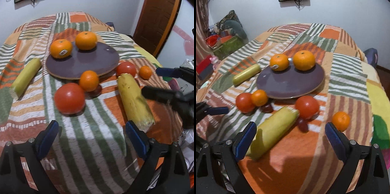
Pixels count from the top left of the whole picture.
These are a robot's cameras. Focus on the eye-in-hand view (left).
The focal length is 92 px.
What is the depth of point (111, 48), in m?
0.244
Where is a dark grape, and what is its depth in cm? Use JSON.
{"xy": [96, 92], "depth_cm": 16.3}
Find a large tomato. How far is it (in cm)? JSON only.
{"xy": [69, 98], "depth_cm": 12.1}
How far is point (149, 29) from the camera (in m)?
1.260
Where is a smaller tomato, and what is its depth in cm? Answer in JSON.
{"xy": [126, 69], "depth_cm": 17.4}
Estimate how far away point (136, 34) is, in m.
1.617
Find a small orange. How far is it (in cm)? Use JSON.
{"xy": [89, 80], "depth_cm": 13.7}
